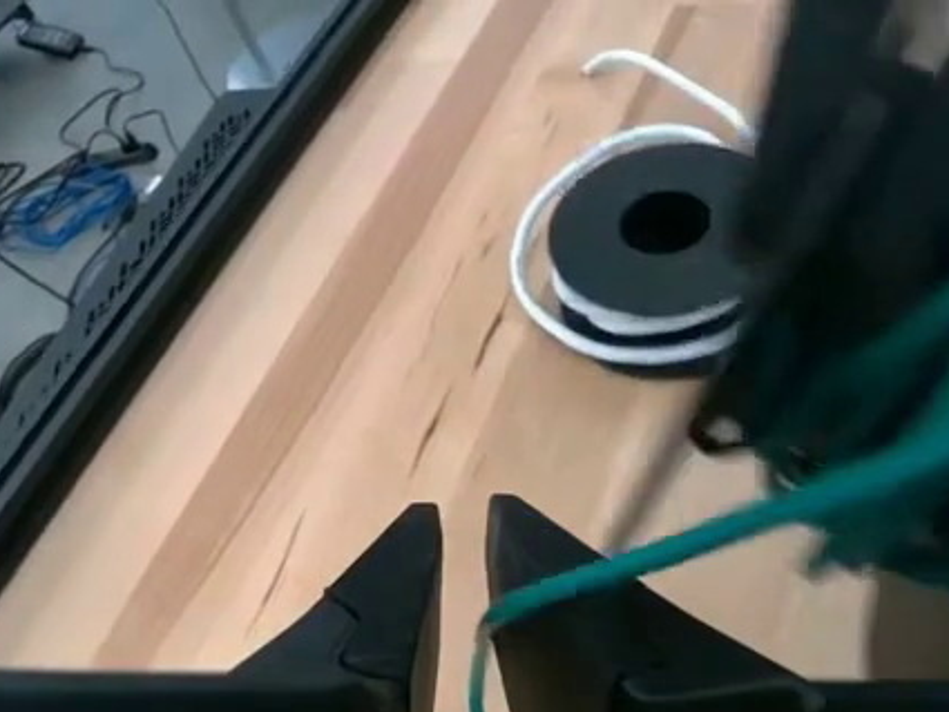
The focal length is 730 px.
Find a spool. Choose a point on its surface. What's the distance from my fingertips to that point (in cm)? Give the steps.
Where the fingertips would meet: at (470, 534), depth ≈ 11.0 cm
Spool: at (648, 271), depth ≈ 20.2 cm
Forward = object depth - fingertip depth = 20.2 - 11.0 = 9.2 cm
Right of the fingertips ≈ 5.9 cm
Down from the fingertips ≈ -5.8 cm
Distance = sqrt(forward^2 + right^2 + down^2) = sqrt(9.2^2 + 5.9^2 + (-5.8)^2) = 12.4 cm
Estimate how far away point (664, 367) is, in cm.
22.2
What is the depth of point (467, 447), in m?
0.228
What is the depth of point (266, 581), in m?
0.224
